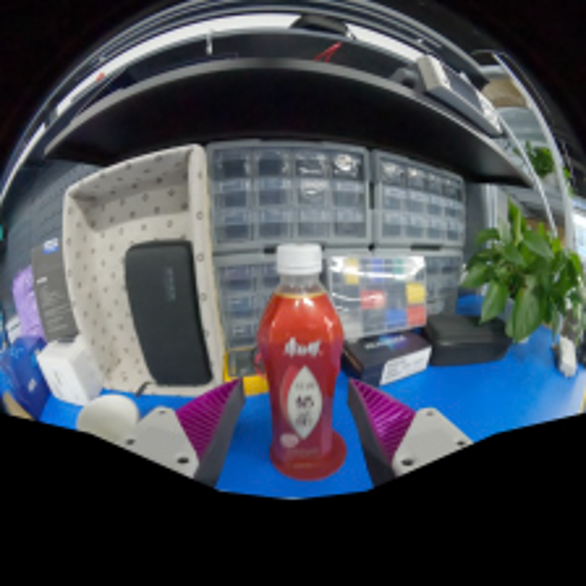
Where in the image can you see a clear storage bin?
(393, 283)

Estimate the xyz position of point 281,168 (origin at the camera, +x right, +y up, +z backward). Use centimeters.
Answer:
(-2.1, 19.5, -32.6)

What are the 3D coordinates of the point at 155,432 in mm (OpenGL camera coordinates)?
(-59, -60, -68)

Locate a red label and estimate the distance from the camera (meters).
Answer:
(302,383), 0.149 meters

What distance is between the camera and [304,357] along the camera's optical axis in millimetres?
142

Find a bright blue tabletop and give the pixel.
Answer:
(498,388)

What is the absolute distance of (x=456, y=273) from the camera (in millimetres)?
454

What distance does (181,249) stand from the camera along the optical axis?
0.25m

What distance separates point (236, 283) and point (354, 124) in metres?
0.39

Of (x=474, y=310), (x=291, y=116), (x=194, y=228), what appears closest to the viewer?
(x=194, y=228)

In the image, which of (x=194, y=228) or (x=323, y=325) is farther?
(x=194, y=228)

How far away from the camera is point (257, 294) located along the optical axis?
1.249ft

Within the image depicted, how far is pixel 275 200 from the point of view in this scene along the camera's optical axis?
0.34 m

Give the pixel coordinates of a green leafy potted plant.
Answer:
(524, 270)

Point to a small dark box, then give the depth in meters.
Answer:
[393, 357], 0.310 meters

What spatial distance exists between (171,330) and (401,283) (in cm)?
36.9

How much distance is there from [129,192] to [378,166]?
428mm

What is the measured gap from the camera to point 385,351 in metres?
0.32

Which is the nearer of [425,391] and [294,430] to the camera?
[294,430]

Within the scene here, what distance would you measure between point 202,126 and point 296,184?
240 mm

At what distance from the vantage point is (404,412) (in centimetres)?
9.2

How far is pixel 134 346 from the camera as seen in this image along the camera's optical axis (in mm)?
341
